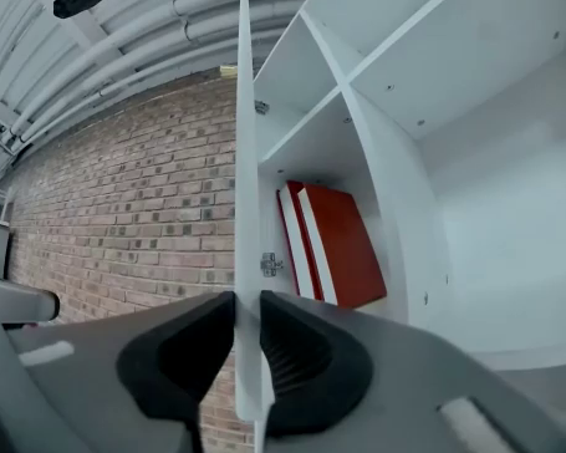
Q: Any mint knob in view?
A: No.
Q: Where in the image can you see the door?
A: (x=249, y=192)
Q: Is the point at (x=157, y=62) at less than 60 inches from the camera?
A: Yes.
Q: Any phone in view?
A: No.
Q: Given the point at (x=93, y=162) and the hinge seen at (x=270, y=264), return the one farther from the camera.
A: The point at (x=93, y=162).
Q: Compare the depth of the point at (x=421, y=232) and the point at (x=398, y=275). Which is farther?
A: The point at (x=421, y=232).
